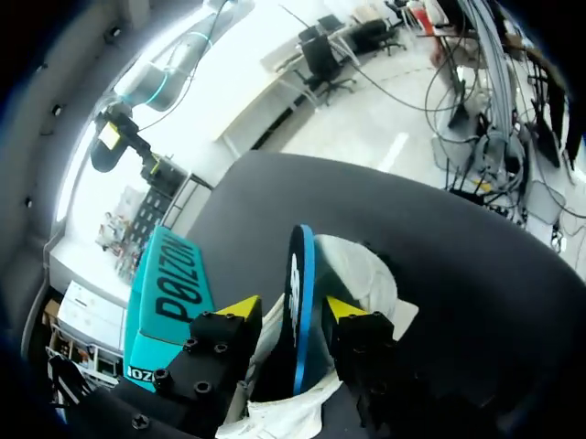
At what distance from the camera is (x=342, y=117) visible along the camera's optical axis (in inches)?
74.69

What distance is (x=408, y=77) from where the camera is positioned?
150.2cm

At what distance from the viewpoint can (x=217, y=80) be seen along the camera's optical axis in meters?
2.146

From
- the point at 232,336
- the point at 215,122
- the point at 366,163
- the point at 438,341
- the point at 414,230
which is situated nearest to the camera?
the point at 232,336

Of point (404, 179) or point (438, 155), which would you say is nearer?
point (404, 179)

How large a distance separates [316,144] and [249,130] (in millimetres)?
1429

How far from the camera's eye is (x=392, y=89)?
158.7 centimetres

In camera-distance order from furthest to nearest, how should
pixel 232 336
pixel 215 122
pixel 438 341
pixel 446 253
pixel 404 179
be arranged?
pixel 215 122 > pixel 404 179 > pixel 446 253 > pixel 438 341 > pixel 232 336

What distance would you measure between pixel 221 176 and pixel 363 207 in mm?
2937

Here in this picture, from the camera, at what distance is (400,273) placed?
0.562 feet

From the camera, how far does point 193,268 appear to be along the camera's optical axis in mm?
431

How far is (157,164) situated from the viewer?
0.798 feet

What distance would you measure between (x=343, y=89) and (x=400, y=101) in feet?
3.907

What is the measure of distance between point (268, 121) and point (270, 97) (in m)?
0.432

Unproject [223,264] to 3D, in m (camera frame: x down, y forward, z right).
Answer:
(0.090, 0.406, -0.155)

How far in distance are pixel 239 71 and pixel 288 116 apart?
3.905 feet

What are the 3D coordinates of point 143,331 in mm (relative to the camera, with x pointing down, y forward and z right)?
(147, 174, -205)

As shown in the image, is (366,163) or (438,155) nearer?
(438,155)

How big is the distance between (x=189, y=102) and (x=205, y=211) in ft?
8.198

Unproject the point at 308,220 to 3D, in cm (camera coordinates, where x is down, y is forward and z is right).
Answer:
(-0.5, 30.0, 2.3)

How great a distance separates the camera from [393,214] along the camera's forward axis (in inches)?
8.23

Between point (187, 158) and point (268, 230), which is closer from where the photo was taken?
point (268, 230)

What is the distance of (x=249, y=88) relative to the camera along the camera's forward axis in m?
2.434
